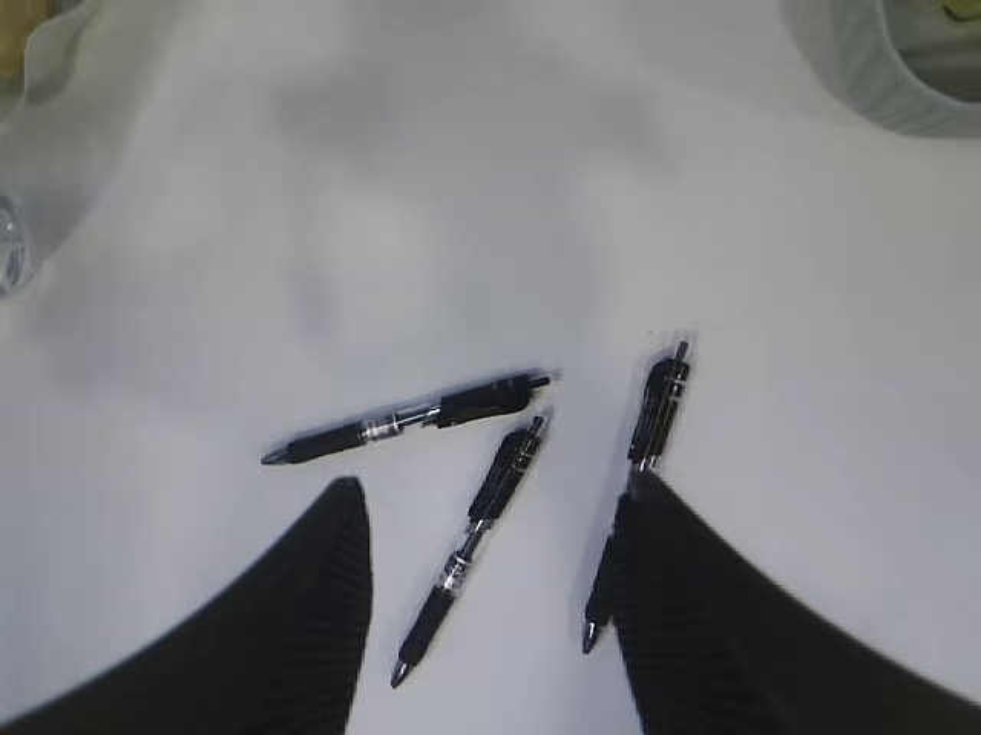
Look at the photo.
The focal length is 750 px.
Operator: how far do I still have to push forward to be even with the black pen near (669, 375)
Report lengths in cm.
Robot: 19.2 cm in the pointing direction.
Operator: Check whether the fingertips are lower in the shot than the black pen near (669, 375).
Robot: Yes.
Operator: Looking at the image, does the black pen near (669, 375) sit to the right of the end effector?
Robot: yes
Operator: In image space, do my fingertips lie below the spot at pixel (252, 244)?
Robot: Yes.
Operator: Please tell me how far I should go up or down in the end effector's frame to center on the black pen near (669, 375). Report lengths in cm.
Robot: It's 7.9 cm down.
